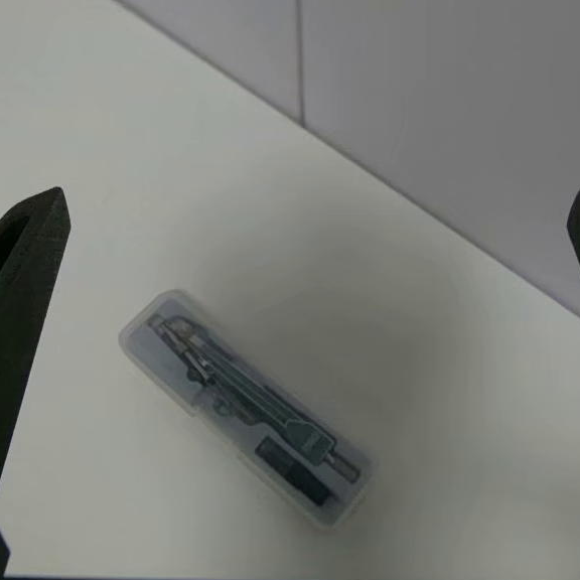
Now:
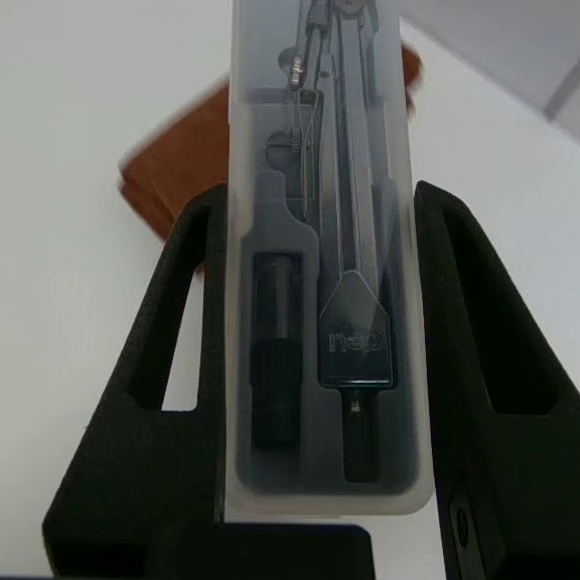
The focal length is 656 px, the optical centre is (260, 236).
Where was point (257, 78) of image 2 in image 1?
moved
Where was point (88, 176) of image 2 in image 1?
out of view
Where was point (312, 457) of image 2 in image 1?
moved
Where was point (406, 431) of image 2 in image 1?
on the gripper
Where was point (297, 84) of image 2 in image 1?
moved
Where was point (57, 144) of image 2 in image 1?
out of view
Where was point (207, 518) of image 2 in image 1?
on the gripper
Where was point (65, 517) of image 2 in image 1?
on the gripper
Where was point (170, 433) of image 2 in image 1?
on the gripper
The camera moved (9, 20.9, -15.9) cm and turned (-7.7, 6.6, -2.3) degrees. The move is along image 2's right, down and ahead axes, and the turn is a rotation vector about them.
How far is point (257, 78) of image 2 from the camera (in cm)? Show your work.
Match in image 1: it moved, so can't triangulate
Depth by eye ≈ 10.2 cm
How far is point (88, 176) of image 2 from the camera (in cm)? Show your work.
Match in image 1: out of view, so can't triangulate
Depth by eye ≈ 40.1 cm
